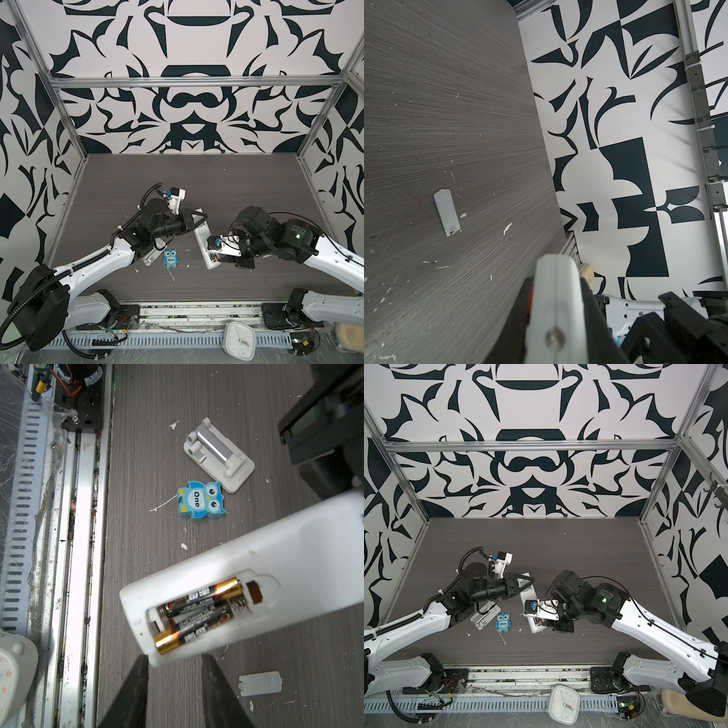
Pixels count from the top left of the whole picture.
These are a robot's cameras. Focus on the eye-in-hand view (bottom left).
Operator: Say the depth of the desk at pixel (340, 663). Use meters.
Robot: 0.309 m
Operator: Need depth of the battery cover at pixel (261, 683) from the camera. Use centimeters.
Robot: 29.0 cm
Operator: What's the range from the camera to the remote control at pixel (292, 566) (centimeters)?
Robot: 9.6 cm
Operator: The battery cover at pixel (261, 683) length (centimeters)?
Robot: 6.5 cm
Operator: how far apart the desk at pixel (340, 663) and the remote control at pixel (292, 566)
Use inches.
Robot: 12.9 in
